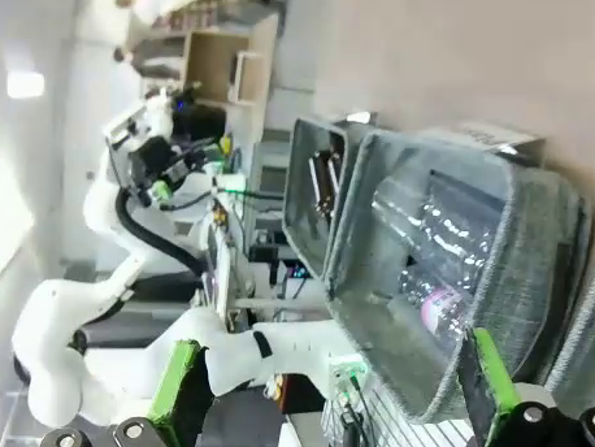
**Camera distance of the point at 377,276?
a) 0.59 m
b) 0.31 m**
a

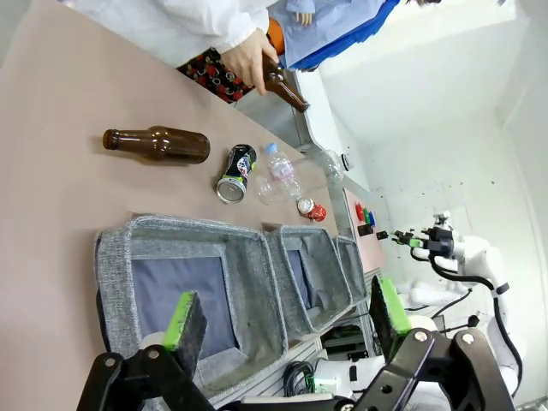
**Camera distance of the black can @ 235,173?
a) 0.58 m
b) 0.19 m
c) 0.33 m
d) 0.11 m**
a

